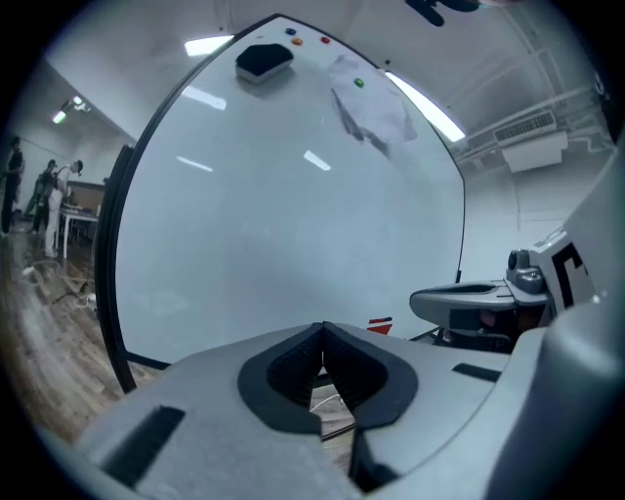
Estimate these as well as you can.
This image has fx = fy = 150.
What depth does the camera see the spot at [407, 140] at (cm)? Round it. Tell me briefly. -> Along the camera's viewing axis, the spot at [407, 140] is 26 cm out.
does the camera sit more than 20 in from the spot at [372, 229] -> No
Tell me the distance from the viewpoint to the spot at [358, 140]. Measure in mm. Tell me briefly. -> Seen from the camera, the spot at [358, 140] lies at a depth of 259 mm.
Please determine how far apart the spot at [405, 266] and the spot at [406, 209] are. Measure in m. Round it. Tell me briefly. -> From the spot at [405, 266] to the spot at [406, 209] it is 0.15 m.
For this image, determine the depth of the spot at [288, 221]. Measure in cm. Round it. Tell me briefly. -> The spot at [288, 221] lies at roughly 22 cm from the camera.
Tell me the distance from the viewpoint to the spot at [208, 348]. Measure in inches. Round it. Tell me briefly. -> In camera coordinates, the spot at [208, 348] has a depth of 7 in.
